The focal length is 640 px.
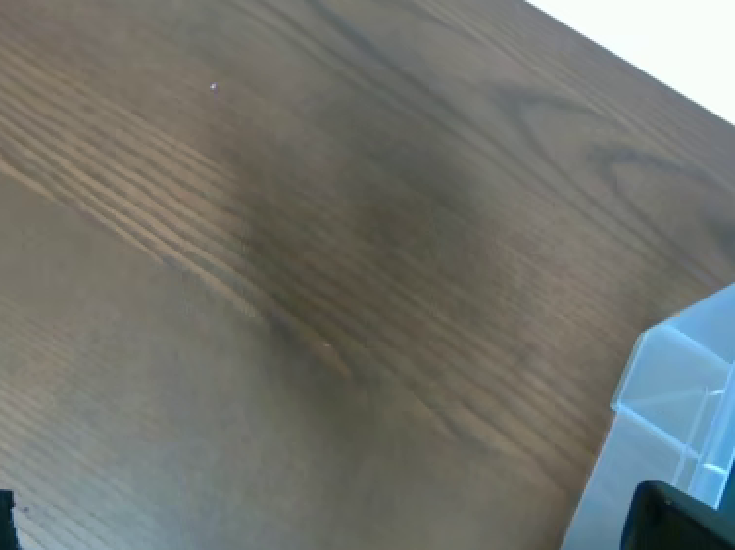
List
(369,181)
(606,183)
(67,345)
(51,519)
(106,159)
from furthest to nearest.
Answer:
1. (606,183)
2. (369,181)
3. (106,159)
4. (67,345)
5. (51,519)

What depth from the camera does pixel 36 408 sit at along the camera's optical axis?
344 millimetres

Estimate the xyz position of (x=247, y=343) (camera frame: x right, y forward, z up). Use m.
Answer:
(-0.075, 0.389, -0.043)

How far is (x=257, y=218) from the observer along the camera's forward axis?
41.7cm

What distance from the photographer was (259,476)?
36.6cm

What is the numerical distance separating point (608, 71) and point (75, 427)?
18.95 inches

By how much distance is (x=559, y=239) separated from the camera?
1.558 feet

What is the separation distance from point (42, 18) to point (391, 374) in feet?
1.113

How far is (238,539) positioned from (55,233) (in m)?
0.215

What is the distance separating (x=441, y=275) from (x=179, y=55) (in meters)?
0.239

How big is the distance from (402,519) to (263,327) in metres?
0.144

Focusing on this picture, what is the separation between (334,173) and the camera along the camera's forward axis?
1.454 feet

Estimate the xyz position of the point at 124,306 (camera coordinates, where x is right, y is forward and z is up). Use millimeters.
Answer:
(-149, 376, -19)

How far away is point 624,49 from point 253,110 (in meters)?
0.314

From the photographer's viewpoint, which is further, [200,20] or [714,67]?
[714,67]

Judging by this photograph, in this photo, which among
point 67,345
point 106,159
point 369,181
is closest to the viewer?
point 67,345

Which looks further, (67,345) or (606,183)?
(606,183)

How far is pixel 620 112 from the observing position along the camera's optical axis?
0.529m

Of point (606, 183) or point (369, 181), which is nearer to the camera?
point (369, 181)

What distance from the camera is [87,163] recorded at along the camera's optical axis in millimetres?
398

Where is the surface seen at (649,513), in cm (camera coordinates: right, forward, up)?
(3.9, 9.2, -3.4)

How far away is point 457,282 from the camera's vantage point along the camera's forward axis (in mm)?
442

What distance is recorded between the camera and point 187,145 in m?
0.420
